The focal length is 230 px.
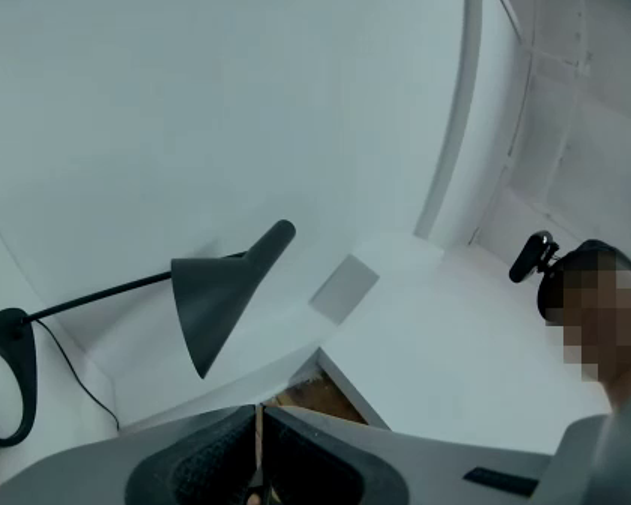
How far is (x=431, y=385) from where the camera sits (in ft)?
2.015

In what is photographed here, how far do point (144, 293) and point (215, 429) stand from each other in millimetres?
431

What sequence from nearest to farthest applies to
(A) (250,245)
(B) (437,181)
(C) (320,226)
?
(A) (250,245)
(C) (320,226)
(B) (437,181)

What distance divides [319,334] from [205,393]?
1.216 feet

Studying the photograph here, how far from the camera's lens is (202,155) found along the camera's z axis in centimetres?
34.5

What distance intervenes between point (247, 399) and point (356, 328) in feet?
1.419

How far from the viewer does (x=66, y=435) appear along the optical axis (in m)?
0.135

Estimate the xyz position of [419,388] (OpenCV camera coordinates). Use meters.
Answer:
(0.335, 0.389, 0.601)

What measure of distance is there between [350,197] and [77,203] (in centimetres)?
62.2

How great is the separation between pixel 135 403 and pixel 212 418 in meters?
0.543

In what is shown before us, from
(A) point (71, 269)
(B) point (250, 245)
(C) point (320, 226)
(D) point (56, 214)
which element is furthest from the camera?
(C) point (320, 226)

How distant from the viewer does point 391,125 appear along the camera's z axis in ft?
2.046

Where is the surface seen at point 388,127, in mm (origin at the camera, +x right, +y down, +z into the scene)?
(209, -347, 618)

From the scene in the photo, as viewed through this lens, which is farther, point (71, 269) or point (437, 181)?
point (437, 181)

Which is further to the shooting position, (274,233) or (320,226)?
(320,226)

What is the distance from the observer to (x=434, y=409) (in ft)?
1.794

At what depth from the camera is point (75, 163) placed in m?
0.209

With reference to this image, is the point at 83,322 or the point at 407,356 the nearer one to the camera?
the point at 83,322

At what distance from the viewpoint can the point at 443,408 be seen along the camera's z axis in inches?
21.84

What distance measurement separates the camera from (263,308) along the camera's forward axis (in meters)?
0.637

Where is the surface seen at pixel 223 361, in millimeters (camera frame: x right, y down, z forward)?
(-237, 287, 514)

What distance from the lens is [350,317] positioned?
708mm

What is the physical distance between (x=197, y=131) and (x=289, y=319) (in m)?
0.564
